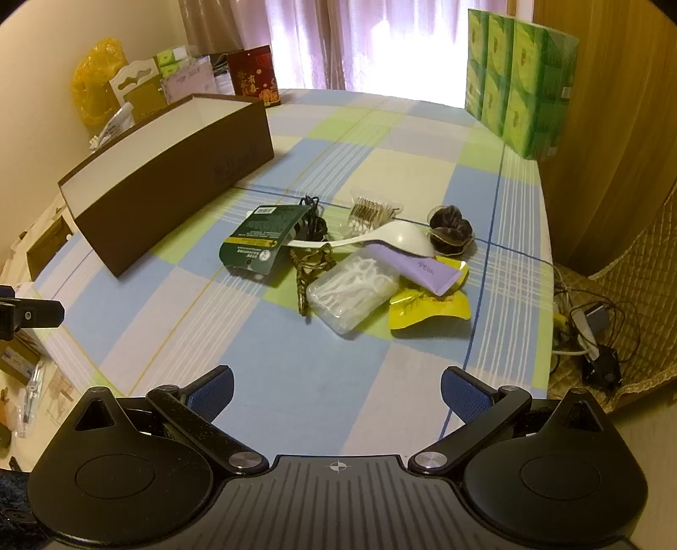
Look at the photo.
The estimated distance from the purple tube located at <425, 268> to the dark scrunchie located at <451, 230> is 7 cm.
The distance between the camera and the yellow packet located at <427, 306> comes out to 29 cm.
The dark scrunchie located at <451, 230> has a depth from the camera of 34 cm.
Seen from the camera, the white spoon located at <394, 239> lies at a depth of 33 cm.
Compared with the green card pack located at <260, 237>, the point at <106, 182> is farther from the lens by 12 cm.
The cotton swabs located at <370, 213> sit 38 cm from the camera.
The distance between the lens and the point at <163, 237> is 43 cm.
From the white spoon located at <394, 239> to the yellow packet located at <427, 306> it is 9 cm.
